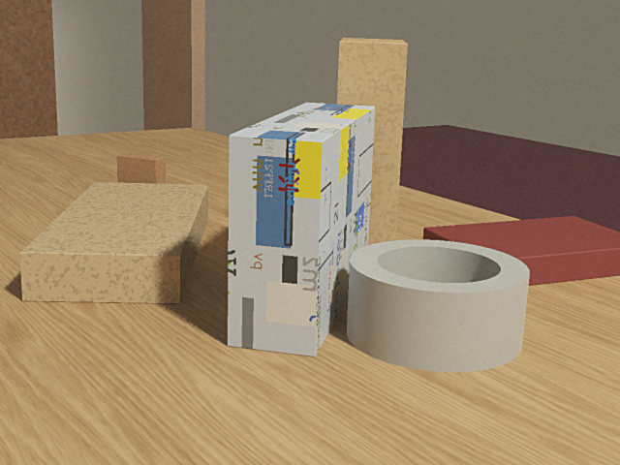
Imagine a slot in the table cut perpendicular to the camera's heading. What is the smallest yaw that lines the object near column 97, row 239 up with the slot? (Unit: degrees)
88
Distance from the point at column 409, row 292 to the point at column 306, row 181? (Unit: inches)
3.3
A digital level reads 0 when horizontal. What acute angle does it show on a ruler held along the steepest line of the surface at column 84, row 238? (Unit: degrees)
0
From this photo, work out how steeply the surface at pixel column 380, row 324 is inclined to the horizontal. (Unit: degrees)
90
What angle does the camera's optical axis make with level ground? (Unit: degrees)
15
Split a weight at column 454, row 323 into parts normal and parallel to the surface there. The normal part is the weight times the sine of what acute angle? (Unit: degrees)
0
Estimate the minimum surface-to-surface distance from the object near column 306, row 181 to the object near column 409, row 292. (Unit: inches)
0.4
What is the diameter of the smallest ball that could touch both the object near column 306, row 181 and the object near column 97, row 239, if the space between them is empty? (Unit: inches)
2.1
